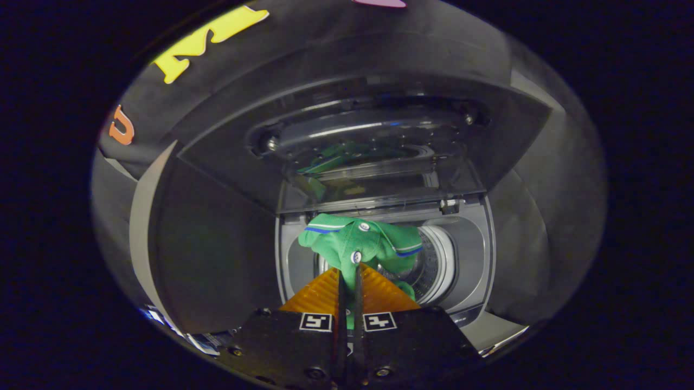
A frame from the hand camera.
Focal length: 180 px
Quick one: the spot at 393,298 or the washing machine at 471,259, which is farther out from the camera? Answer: washing machine at 471,259
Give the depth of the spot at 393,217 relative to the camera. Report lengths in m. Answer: 0.259
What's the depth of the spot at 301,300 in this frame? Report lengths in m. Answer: 0.082
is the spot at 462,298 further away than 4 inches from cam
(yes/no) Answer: Yes
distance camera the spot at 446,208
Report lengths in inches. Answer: 9.5
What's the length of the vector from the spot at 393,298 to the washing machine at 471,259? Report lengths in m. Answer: 0.228
